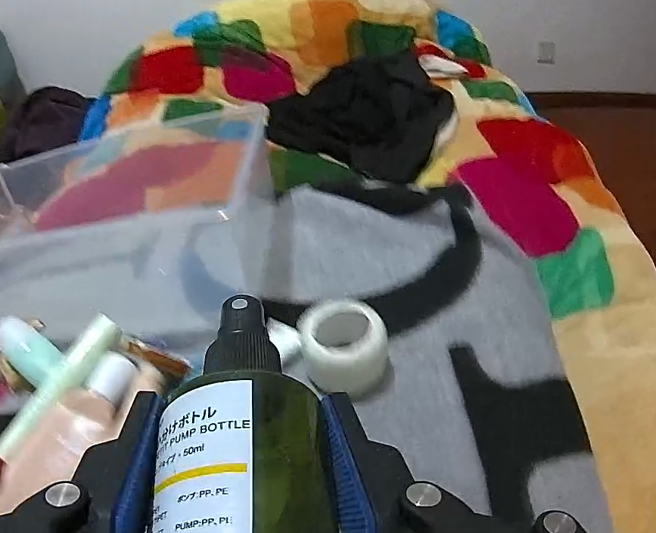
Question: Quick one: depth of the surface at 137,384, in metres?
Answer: 0.197 metres

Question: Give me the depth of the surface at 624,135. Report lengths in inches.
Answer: 62.3 inches

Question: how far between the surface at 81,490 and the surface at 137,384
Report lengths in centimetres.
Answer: 13.8 centimetres

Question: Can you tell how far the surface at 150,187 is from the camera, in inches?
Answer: 13.9 inches

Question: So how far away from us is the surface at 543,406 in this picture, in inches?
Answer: 7.2 inches

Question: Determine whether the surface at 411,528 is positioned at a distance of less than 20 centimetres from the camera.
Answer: yes

